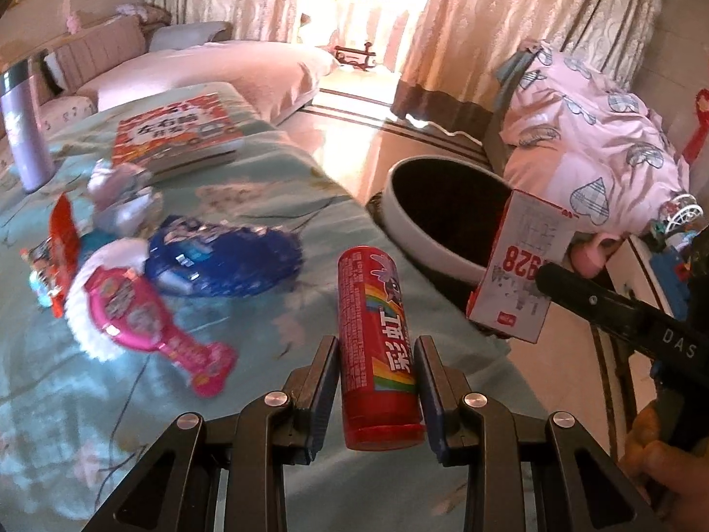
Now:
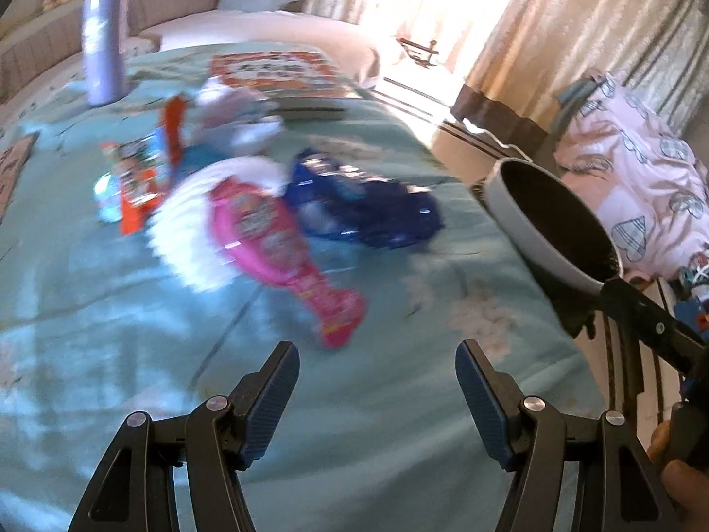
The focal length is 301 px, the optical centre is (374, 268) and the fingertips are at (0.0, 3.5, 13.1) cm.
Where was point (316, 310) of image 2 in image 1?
[185, 368]
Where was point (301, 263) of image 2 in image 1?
[161, 329]
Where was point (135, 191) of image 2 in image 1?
[49, 285]
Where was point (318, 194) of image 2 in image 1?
[167, 264]
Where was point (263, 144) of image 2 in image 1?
[141, 217]
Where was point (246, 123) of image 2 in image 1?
[124, 202]
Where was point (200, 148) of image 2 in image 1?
[95, 232]
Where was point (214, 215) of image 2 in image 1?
[90, 303]
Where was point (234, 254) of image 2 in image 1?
[109, 332]
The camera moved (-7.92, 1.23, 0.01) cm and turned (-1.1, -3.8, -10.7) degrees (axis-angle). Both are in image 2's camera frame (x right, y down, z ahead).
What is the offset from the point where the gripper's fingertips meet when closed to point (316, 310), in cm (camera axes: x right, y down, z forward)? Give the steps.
Same point in image 1: (185, 368)
Lens distortion: too large to triangulate
Depth by eye ≈ 15.2 cm
Right of the camera = (x - centre x) * depth / focal length = (316 - 374) * 15.2 / 301 = -2.9 cm
Down from the camera = (y - centre y) * depth / focal length = (310 - 268) * 15.2 / 301 = 2.1 cm
From the fingertips = (right, down, depth) - fingertips = (-2.9, 2.1, 15.2) - (0.0, 3.5, 13.1) = (-2.9, -1.4, 2.1) cm
Would the fingertips close on that exact spot? no
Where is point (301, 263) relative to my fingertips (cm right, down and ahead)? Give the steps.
Same point in image 1: (161, 329)
Lens distortion: too large to triangulate
Depth by eye ≈ 14.6 cm
Right of the camera = (x - centre x) * depth / focal length = (301 - 374) * 14.6 / 301 = -3.5 cm
Down from the camera = (y - centre y) * depth / focal length = (263 - 268) * 14.6 / 301 = -0.2 cm
From the fingertips = (right, down, depth) - fingertips = (-3.5, -0.2, 14.6) - (0.0, 3.5, 13.1) = (-3.5, -3.7, 1.5) cm
Would the fingertips close on that exact spot? no
